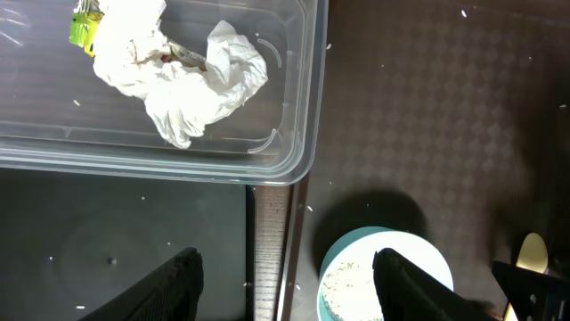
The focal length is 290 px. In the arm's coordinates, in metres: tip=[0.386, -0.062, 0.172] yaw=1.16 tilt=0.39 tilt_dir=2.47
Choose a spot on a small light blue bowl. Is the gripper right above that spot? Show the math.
Small light blue bowl: pixel (424, 258)
Going straight down, the gripper lands at: (266, 181)
Gap right in the image ≈ 0.134 m
Gap up in the image ≈ -0.062 m
Image right, in the arm's axes = (cos(yaw), sin(yaw)) = (cos(1.16), sin(1.16)) = (0.399, 0.917)
Image up, in the arm's axes = (-sin(yaw), cos(yaw)) = (-0.917, 0.399)
Move = gap right × image right + gap up × image up = 0.134 × (0.399, 0.917) + (-0.062) × (-0.917, 0.399) = (0.110, 0.098) m
New position = tip + move = (0.386, -0.062) + (0.110, 0.098) = (0.496, 0.036) m
Length of the move = √(0.110² + 0.098²) = 0.147 m
Lined up (within 0.02 m)? 0.147 ≥ 0.02, so no
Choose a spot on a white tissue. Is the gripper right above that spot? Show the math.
White tissue: pixel (191, 96)
Going straight down, the gripper lands at: (266, 181)
Gap right in the image ≈ -0.054 m
Gap up in the image ≈ 0.068 m
Image right, in the arm's axes = (cos(yaw), sin(yaw)) = (cos(1.16), sin(1.16)) = (0.399, 0.917)
Image up, in the arm's axes = (-sin(yaw), cos(yaw)) = (-0.917, 0.399)
Move = gap right × image right + gap up × image up = -0.054 × (0.399, 0.917) + 0.068 × (-0.917, 0.399) = (-0.084, -0.022) m
New position = tip + move = (0.386, -0.062) + (-0.084, -0.022) = (0.302, -0.084) m
Length of the move = √((-0.084)² + (-0.022)²) = 0.087 m
Lined up (within 0.02 m)? 0.087 ≥ 0.02, so no
